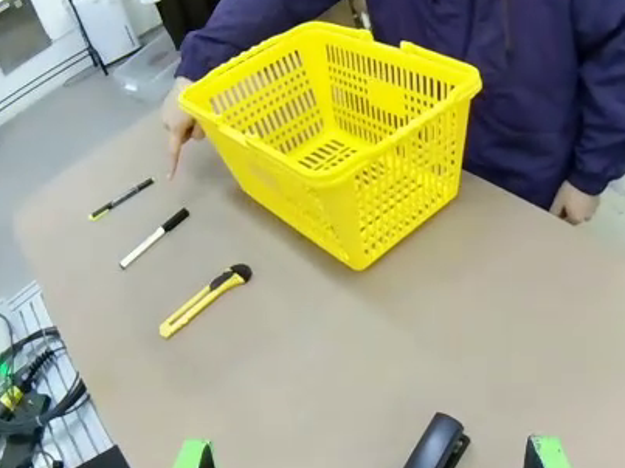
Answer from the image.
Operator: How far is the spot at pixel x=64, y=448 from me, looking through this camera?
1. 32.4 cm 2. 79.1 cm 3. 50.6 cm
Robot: 2
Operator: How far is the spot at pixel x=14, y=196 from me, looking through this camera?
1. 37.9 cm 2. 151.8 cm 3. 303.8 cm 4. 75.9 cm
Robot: 3
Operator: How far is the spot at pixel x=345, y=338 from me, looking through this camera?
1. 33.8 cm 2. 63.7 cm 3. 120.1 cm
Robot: 2
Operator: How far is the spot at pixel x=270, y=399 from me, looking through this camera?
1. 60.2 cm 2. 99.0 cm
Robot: 1
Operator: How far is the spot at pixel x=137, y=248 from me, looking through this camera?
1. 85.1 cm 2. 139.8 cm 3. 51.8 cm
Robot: 1
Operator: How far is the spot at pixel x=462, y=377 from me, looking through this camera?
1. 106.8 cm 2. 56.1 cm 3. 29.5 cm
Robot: 2
